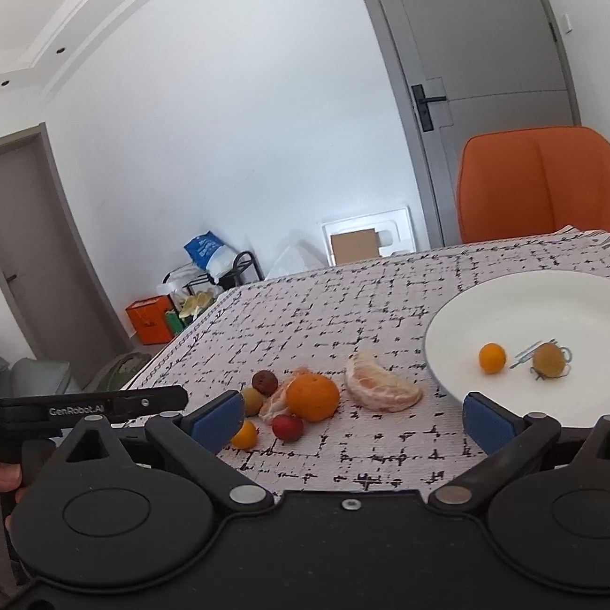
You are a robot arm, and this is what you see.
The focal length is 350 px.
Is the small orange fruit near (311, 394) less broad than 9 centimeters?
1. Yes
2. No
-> 1
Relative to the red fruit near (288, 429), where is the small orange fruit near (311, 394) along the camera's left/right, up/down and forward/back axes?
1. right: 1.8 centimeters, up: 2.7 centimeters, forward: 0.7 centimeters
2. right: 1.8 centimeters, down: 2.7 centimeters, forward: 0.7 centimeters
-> 1
